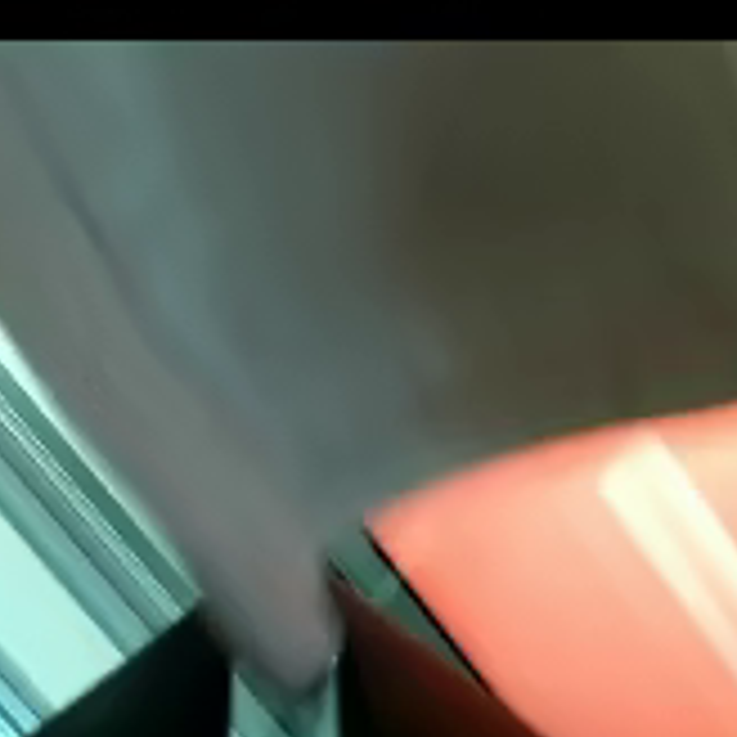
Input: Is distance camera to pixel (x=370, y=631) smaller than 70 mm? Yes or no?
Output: no
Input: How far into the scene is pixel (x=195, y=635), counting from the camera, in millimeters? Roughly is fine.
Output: Estimated at 138 mm.
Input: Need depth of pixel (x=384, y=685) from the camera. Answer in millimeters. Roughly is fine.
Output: Approximately 125 mm.
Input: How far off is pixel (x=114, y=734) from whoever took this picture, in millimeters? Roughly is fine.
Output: Maybe 107 mm.
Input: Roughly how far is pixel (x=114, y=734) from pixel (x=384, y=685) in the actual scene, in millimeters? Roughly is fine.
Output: Close to 35 mm.
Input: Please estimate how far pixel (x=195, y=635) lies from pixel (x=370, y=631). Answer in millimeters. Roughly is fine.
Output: Roughly 24 mm in a straight line.
